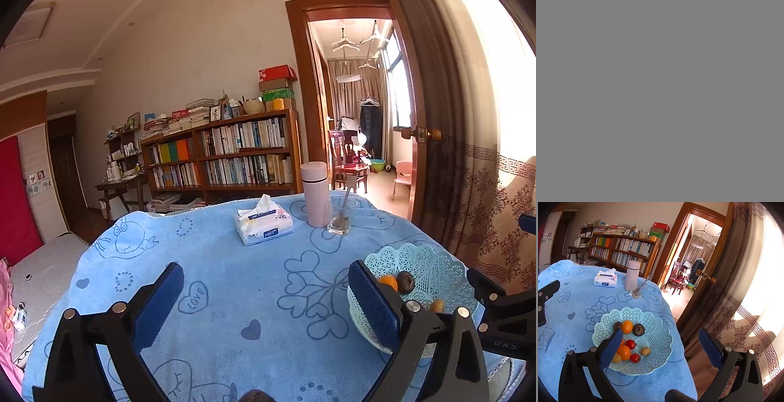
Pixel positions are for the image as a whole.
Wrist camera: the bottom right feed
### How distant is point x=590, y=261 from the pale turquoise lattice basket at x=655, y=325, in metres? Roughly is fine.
2.22 metres

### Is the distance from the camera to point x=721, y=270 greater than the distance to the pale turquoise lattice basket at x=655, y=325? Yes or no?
yes

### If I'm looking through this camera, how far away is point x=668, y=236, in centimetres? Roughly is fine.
121 centimetres

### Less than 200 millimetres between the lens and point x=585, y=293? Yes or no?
no

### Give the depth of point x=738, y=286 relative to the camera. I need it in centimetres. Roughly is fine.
58 centimetres

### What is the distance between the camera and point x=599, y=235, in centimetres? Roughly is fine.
133 centimetres

